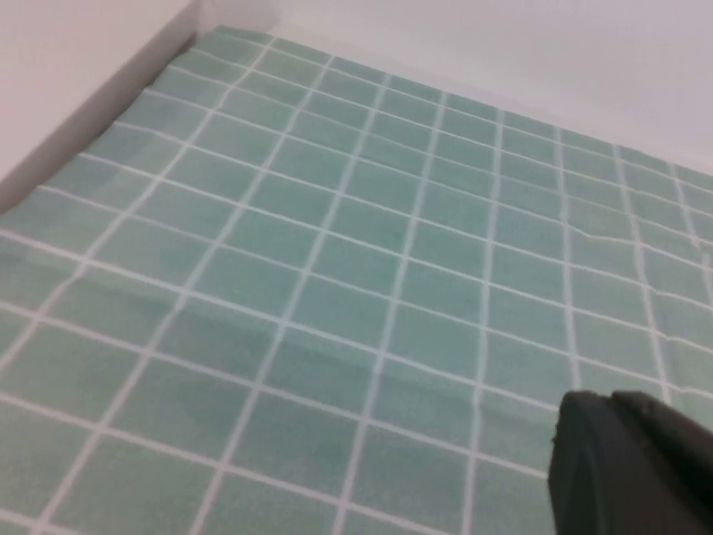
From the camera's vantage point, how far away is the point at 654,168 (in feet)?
1.68

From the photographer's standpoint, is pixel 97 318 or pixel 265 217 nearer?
pixel 97 318

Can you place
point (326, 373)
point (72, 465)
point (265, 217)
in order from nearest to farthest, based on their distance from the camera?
point (72, 465)
point (326, 373)
point (265, 217)

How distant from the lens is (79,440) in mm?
241

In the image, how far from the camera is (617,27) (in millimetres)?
508

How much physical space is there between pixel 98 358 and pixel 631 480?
0.754ft

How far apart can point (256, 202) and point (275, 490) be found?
17.7 centimetres

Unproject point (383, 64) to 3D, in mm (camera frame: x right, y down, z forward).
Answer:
(29, -172, 549)

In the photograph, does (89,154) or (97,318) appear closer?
(97,318)

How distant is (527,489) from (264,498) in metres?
0.10

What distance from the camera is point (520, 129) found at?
51.4 centimetres

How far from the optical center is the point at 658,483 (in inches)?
3.25

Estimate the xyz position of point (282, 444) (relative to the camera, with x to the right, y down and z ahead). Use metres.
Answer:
(-0.025, 0.064, 0.257)

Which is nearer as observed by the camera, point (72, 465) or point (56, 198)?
point (72, 465)

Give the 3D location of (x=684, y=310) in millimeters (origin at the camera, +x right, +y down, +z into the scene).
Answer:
(188, 19, 381)

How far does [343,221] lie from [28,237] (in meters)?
0.16

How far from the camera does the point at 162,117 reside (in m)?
0.42

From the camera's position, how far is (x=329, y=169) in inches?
16.25

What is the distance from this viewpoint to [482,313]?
339mm

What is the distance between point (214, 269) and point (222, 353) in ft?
0.18

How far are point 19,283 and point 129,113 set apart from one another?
16.0 centimetres

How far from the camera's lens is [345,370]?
0.955ft

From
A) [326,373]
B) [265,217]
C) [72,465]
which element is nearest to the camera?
[72,465]
